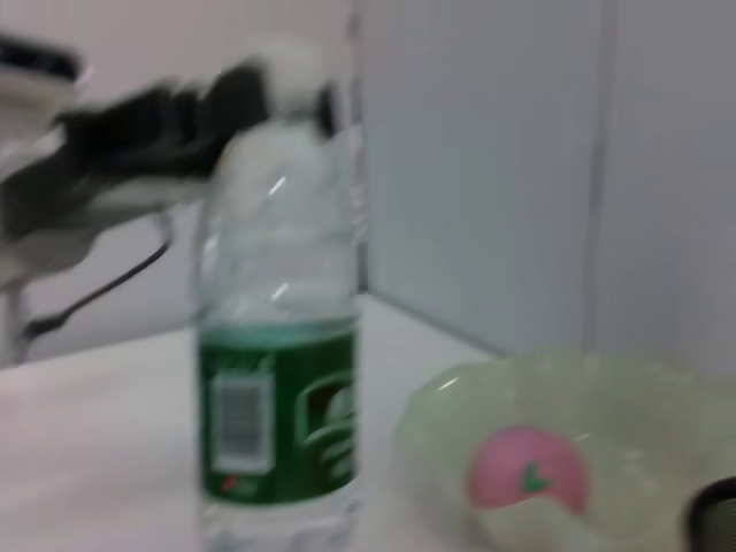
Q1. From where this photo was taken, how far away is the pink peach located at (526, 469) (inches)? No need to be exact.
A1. 15 in

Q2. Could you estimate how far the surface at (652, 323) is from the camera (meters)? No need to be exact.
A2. 0.51 m

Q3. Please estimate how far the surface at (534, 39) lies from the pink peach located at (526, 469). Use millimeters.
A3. 360 mm

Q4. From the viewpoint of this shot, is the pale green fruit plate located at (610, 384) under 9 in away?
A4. Nope

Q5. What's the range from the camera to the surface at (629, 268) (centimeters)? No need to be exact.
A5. 52 cm

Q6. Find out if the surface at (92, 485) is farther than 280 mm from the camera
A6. Yep

